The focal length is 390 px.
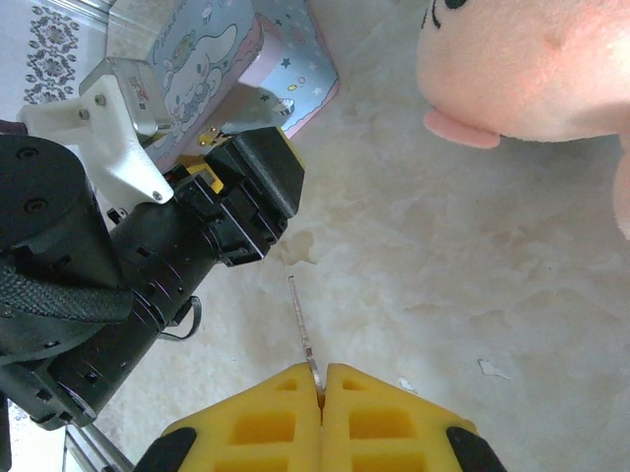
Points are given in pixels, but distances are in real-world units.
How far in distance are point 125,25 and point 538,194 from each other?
68.6cm

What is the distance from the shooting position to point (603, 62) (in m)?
0.11

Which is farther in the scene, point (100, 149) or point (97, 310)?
point (100, 149)

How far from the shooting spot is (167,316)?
7.66 inches

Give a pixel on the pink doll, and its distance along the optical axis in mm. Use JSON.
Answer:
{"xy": [532, 69], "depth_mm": 119}

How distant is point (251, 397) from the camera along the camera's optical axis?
74 millimetres

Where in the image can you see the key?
[302, 324]

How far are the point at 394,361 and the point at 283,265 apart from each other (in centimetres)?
12.0

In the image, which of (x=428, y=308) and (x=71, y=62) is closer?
(x=428, y=308)

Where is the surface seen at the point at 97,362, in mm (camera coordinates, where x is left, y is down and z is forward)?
(94, 53, 165)

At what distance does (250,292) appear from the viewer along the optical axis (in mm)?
342

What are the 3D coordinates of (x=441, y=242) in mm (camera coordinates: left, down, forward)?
(-72, 1, 221)

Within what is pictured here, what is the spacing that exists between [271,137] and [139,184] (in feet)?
0.27

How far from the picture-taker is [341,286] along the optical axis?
0.890ft

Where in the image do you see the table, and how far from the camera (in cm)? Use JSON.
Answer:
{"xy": [472, 295], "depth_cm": 20.7}

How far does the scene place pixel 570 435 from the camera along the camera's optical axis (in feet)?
0.56

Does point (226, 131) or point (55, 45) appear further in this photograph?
point (55, 45)

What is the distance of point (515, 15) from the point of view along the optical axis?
115 millimetres

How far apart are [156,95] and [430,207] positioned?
0.17 m

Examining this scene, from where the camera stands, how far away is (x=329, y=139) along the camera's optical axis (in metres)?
0.29
